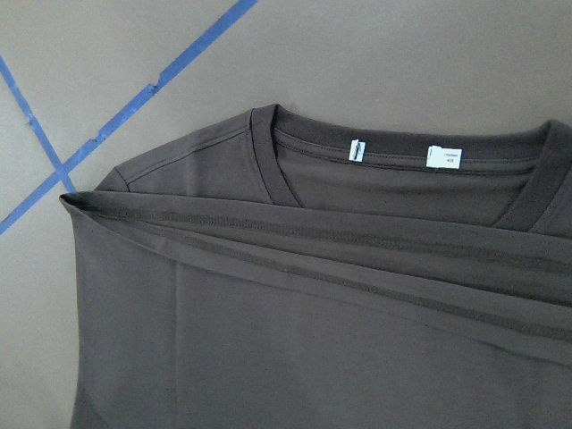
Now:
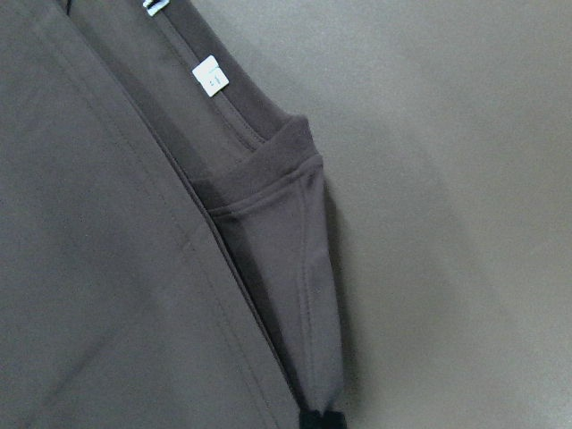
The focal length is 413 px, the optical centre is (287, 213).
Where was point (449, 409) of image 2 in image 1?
out of view
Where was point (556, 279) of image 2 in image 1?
out of view
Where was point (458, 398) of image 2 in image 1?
out of view
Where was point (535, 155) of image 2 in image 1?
out of view
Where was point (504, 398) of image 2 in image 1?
out of view
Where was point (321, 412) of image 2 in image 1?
out of view
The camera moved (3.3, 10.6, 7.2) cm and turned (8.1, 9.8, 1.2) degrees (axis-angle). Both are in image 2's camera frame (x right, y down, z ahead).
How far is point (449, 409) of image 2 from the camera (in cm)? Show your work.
Same point in image 1: out of view, so can't triangulate
Estimated depth ~ 19.6 cm
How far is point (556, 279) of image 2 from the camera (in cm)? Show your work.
Same point in image 1: out of view, so can't triangulate
Estimated depth ~ 18.6 cm
